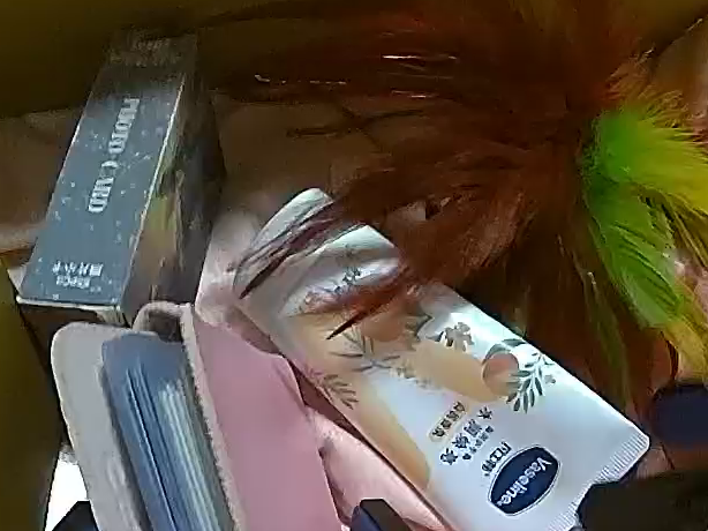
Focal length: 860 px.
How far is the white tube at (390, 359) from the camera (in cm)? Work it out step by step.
Actual span ≈ 9.6 cm
Edges: (276, 271), (578, 505)
Span in pixels = sqrt((578 - 276)^2 + (505 - 271)^2) = 382 px
Distance = focal length * actual span / span in pixels = 860 * 9.6 / 382 = 21.6 cm
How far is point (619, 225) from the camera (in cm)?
19.7
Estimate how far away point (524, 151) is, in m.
0.200
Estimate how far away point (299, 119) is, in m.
0.255
